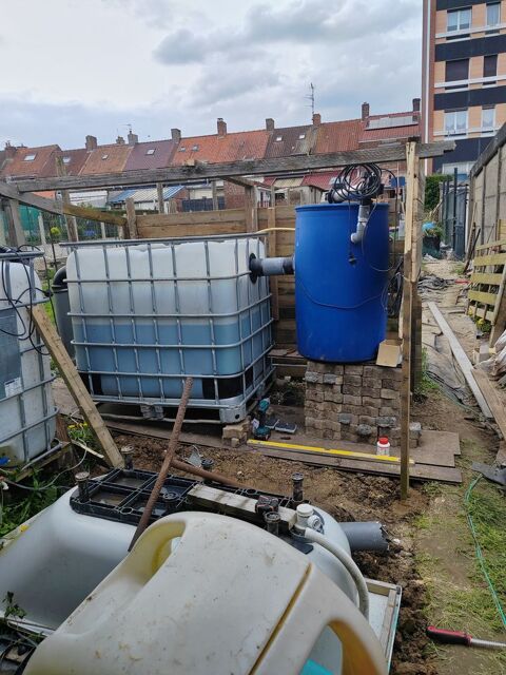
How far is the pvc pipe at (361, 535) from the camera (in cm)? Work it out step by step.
Edge pixels: (339, 523), (388, 550)
True size ≈ 24.0 cm
Size in pixels = √((388 − 339)² + (550 − 523)²) = 56 px
Focal length ≈ 530 px
Depth = focal length × true size / size in pixels = 530 × 24.0 / 56 = 227.1 cm
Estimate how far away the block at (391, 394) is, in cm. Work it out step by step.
Edge pixels: (380, 393), (399, 395)
True size ≈ 11.8 cm
Size in pixels = √((399 − 380)² + (395 − 393)²) = 19 px
Depth = focal length × true size / size in pixels = 530 × 11.8 / 19 = 329.2 cm
